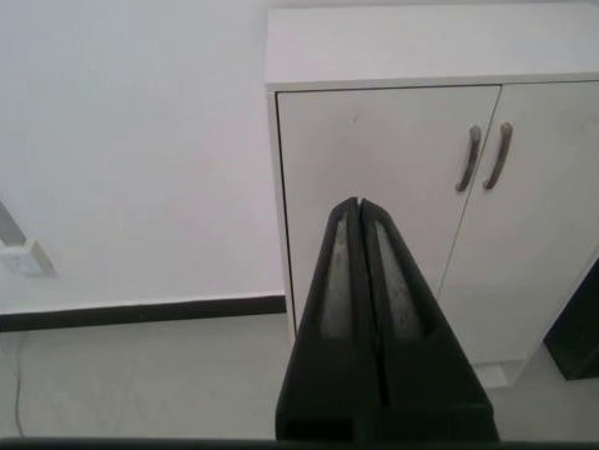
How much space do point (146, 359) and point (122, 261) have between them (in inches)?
11.50

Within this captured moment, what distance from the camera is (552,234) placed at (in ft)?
2.165

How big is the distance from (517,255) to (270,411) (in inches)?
28.31

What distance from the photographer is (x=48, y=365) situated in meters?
1.165

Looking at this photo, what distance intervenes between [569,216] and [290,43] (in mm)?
514

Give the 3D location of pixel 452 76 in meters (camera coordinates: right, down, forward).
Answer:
(0.176, -0.171, 0.461)

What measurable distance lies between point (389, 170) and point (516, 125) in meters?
0.172

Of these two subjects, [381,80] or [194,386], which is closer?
[381,80]

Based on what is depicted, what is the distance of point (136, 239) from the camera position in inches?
40.54

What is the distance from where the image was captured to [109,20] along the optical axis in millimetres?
703

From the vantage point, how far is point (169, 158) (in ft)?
2.888

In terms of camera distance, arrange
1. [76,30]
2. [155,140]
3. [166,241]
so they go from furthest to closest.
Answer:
1. [166,241]
2. [155,140]
3. [76,30]

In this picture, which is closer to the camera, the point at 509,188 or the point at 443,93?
the point at 443,93

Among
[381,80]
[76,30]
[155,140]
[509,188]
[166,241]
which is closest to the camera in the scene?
[381,80]

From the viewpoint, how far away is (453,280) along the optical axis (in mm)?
726

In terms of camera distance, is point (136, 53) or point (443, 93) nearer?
point (443, 93)

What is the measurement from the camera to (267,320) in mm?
1230

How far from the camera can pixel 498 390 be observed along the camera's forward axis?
104.8 centimetres

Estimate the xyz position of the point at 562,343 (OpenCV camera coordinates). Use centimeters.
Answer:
(70.7, 31.8, 104.5)

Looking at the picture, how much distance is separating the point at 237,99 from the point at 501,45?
0.471m

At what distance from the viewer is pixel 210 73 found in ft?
2.509

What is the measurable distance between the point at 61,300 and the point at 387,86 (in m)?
1.099

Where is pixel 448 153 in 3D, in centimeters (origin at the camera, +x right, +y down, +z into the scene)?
(19.9, -9.6, 53.4)
